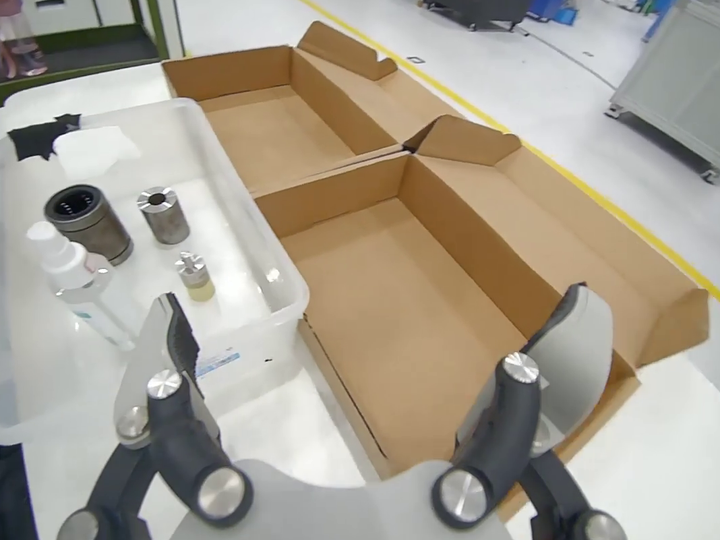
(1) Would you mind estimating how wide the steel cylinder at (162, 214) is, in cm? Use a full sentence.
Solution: The physical width of the steel cylinder at (162, 214) comes out to 3.6 centimetres.
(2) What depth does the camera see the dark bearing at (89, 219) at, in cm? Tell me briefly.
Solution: The depth of the dark bearing at (89, 219) is 28.7 centimetres.
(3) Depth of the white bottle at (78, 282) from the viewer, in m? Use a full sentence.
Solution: The white bottle at (78, 282) has a depth from the camera of 0.212 metres.
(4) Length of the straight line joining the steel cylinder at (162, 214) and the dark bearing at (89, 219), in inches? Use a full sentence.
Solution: A straight line from the steel cylinder at (162, 214) to the dark bearing at (89, 219) would be 2.4 inches long.
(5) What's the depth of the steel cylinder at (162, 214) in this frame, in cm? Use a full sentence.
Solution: In this image, the depth of the steel cylinder at (162, 214) is roughly 32.6 centimetres.
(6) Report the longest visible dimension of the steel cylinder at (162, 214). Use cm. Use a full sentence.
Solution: From one end to the other, the steel cylinder at (162, 214) is roughly 6.2 centimetres.
